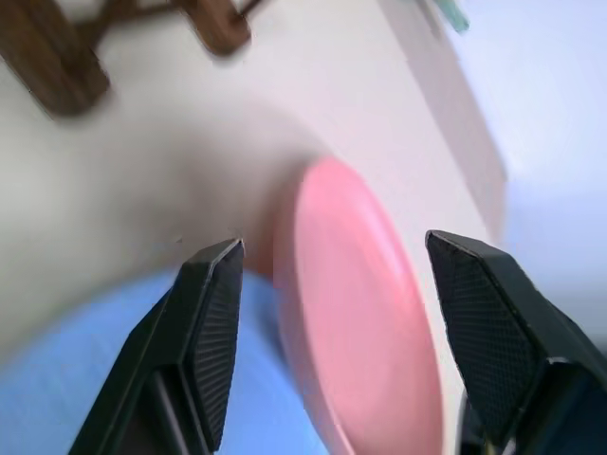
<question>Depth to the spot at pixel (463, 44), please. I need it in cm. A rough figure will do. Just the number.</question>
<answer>60</answer>
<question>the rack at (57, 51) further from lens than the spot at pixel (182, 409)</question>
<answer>Yes.</answer>
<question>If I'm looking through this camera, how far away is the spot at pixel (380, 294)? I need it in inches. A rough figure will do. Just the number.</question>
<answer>11</answer>
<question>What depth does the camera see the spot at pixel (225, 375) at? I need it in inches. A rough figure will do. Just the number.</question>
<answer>3</answer>
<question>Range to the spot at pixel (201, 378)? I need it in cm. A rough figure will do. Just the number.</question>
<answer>6</answer>
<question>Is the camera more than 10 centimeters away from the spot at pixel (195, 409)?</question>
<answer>No.</answer>
